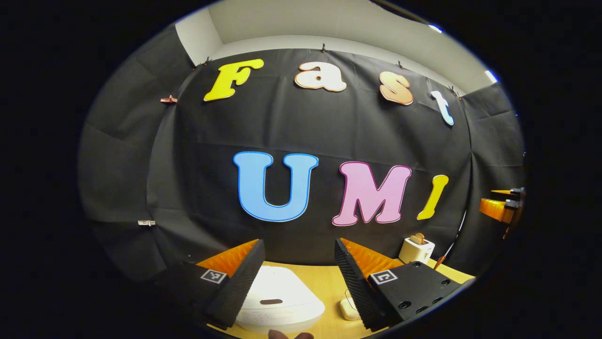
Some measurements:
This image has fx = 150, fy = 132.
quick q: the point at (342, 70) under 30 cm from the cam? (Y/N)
N
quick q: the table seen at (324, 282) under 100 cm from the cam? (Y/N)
Y
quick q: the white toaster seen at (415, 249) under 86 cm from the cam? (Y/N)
Y
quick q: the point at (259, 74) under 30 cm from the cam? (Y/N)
N
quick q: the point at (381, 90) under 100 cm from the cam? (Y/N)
Y
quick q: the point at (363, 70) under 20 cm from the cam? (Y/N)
N
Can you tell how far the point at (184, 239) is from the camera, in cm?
It's about 55 cm away.
